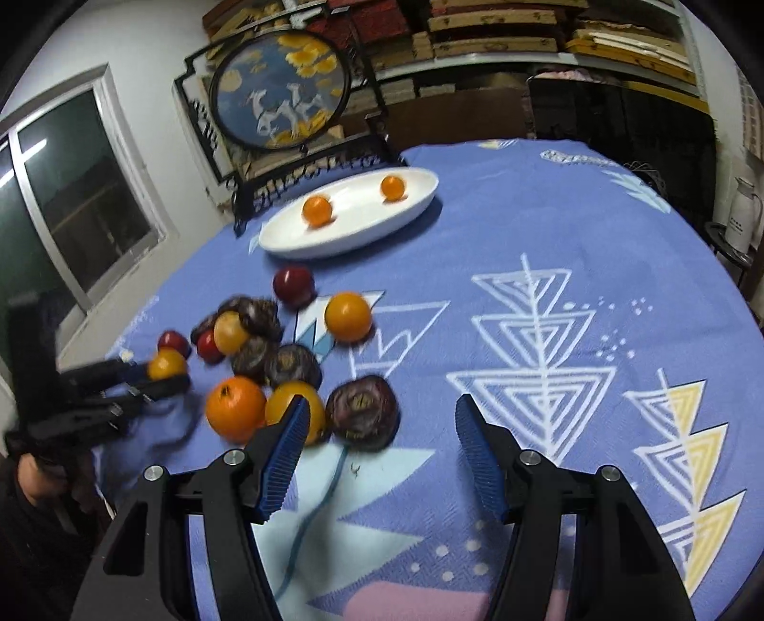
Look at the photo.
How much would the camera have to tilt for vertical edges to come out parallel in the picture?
Around 38°.
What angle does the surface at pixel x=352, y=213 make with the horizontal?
Around 3°.
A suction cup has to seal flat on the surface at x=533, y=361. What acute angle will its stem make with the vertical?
Around 0°.
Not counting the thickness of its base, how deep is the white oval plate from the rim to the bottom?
Around 1.3 in.
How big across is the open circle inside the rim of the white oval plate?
Around 9.7 in.
